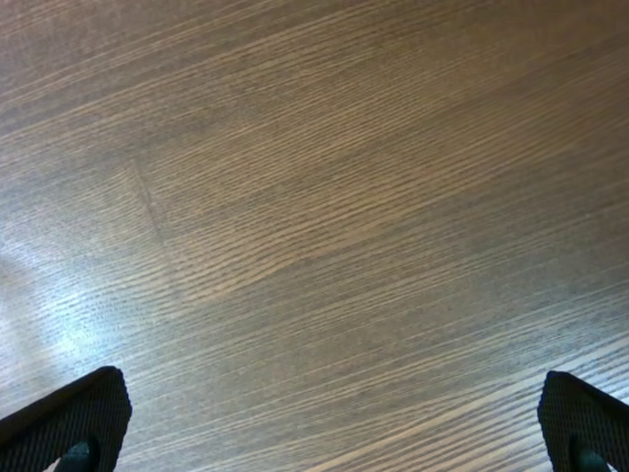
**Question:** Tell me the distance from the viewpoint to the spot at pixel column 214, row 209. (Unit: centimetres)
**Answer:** 27

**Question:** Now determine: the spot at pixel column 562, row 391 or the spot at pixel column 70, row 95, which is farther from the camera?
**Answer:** spot at pixel column 70, row 95

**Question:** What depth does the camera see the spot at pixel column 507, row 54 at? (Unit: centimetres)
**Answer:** 26

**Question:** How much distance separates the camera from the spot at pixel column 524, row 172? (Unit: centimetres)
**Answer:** 26

